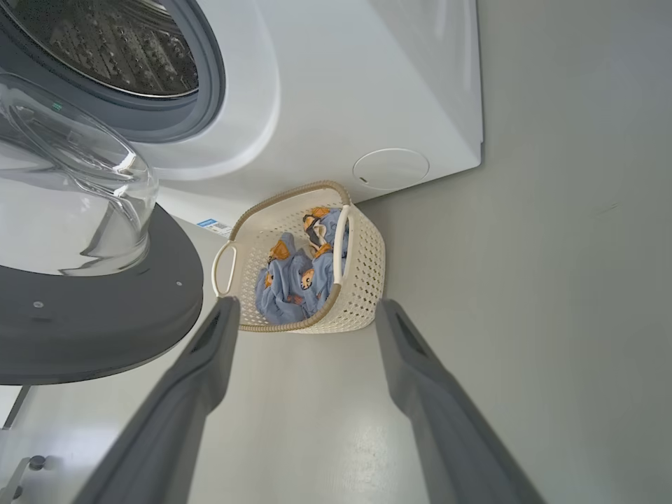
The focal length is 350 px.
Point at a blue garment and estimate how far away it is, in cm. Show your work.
Position in the image: (277, 291)
Opposite edges: (280, 324), (285, 233)
Size in pixels = √((285 − 280)² + (324 − 233)²) = 91 px
Real size ≈ 15.4 cm
Depth = focal length × real size ÷ size in pixels = 350 × 15.4 ÷ 91 = 59.2 cm
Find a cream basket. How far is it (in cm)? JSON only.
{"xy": [274, 218], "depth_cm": 63.3}
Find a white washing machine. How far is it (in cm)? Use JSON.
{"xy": [271, 95], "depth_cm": 40.2}
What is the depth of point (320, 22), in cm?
29.7
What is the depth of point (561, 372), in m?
0.347
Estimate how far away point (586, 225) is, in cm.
37.7
